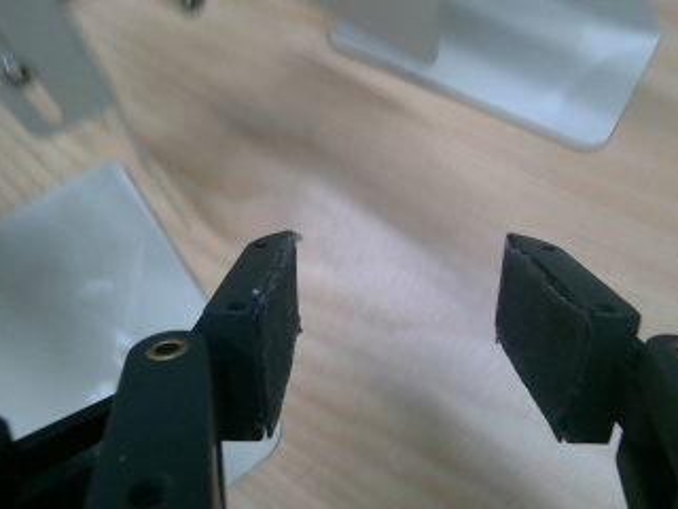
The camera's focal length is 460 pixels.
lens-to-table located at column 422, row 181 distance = 18.0 cm.
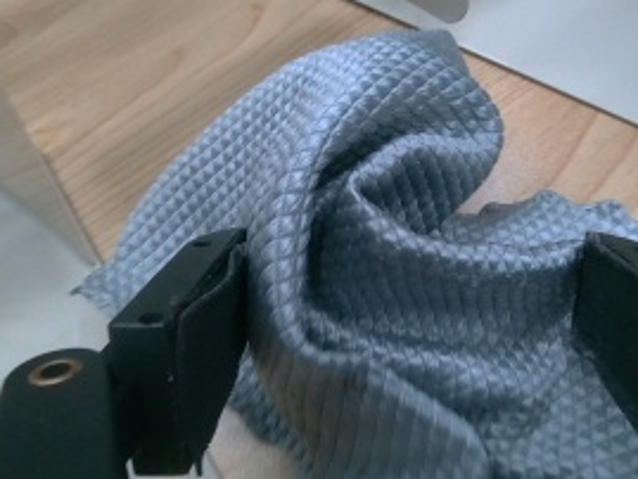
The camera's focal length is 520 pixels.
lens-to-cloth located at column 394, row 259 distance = 8.7 cm.
